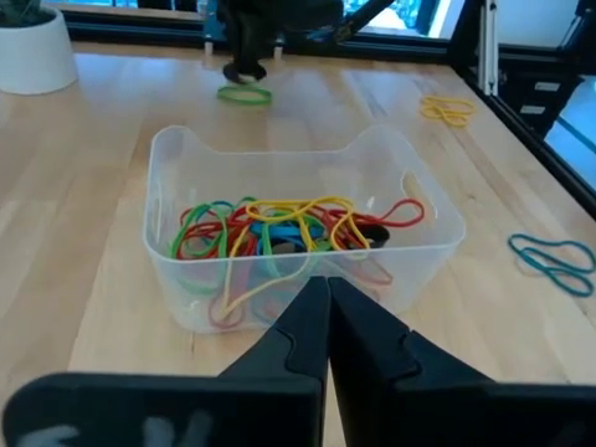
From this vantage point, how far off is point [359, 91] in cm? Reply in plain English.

Depth: 57.8 centimetres.

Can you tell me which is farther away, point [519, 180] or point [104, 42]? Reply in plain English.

Point [104, 42], by depth.

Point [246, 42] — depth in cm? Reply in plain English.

Depth: 42.7 centimetres.

